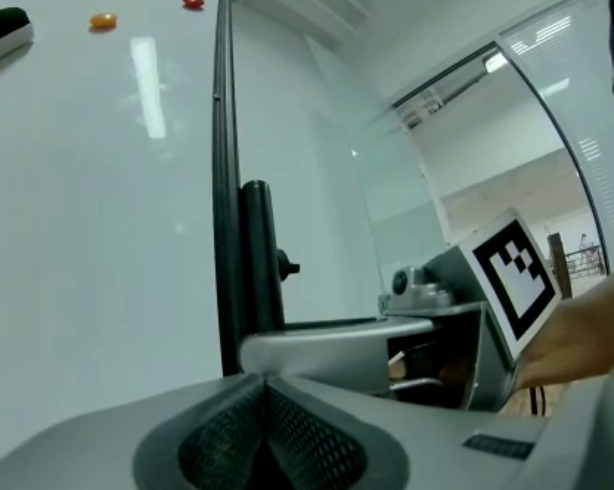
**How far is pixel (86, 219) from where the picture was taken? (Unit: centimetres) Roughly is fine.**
roughly 38 cm

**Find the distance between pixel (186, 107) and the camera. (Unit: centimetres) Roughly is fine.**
roughly 68 cm

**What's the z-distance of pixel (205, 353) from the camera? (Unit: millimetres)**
roughly 499 mm

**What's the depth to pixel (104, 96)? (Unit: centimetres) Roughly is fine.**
roughly 47 cm

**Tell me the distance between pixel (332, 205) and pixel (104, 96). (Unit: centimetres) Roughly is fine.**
roughly 101 cm

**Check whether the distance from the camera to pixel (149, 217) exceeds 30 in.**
no

